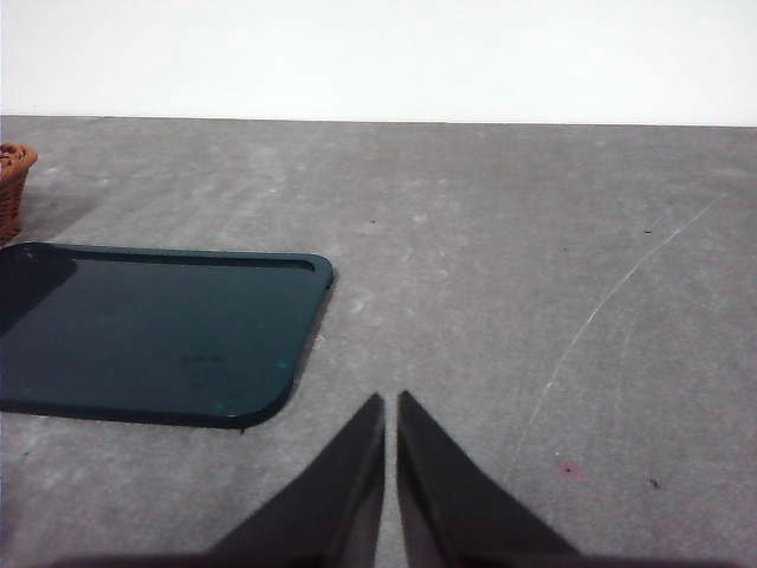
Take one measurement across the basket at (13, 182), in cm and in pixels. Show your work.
Real size ~ 7.7 cm
Edge pixels: (18, 143), (18, 234)
Apparent size = 234 - 143 = 91 px
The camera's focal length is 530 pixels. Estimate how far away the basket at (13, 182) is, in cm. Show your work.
Depth = focal length * real size / apparent size = 530 * 7.7 / 91 = 44.8 cm
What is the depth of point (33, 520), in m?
0.231
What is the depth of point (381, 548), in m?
0.216
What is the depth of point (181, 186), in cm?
53.8
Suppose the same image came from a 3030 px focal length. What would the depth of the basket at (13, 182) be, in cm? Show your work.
Depth = focal length * real size / apparent size = 3030 * 7.7 / 91 = 256.4 cm
